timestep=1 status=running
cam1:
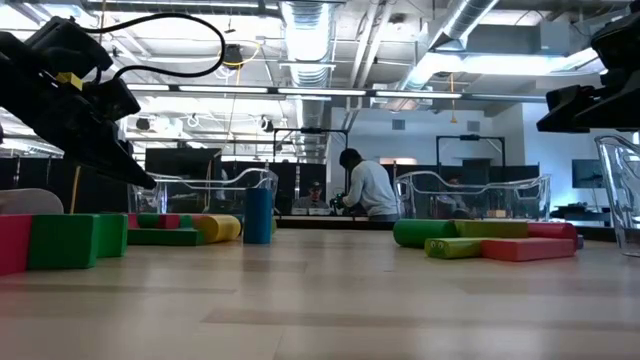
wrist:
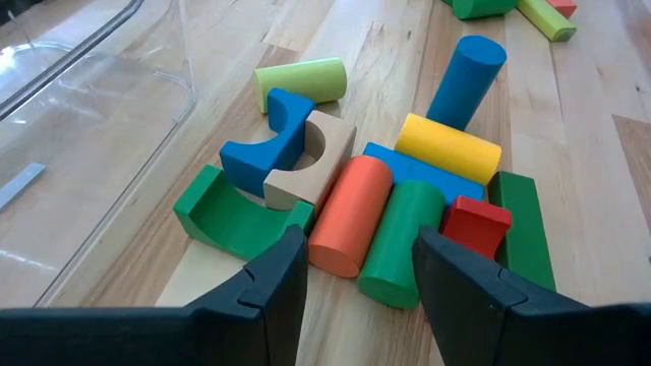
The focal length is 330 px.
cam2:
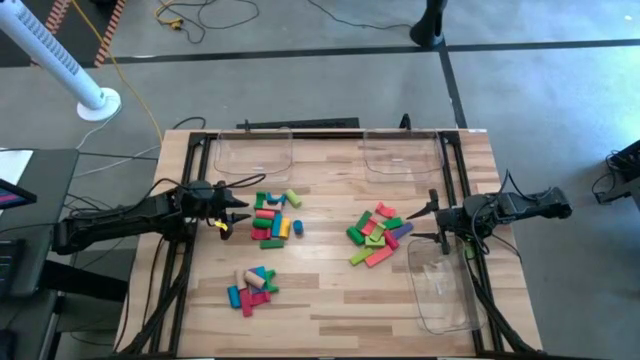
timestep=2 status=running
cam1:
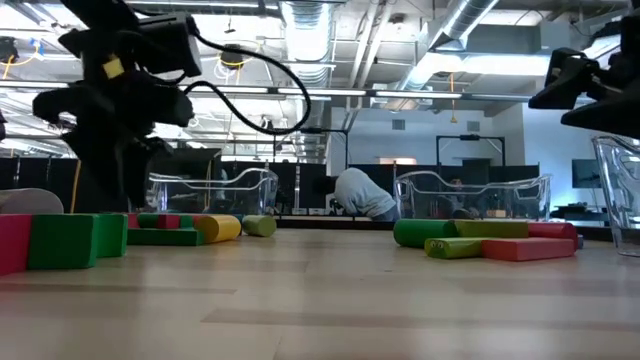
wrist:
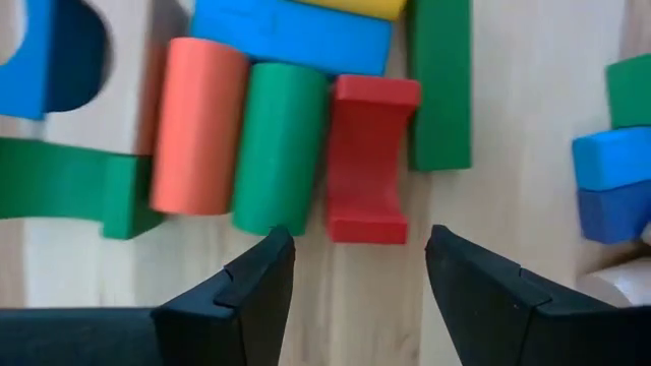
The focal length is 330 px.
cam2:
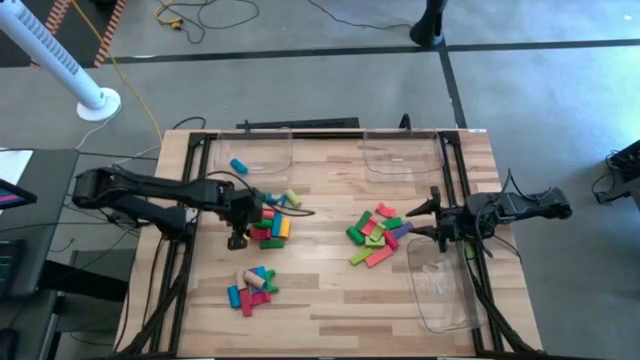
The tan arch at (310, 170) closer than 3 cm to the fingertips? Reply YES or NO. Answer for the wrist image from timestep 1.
NO
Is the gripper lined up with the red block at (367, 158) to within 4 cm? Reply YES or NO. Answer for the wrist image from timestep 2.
YES
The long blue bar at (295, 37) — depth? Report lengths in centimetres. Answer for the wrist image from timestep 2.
12.4 cm
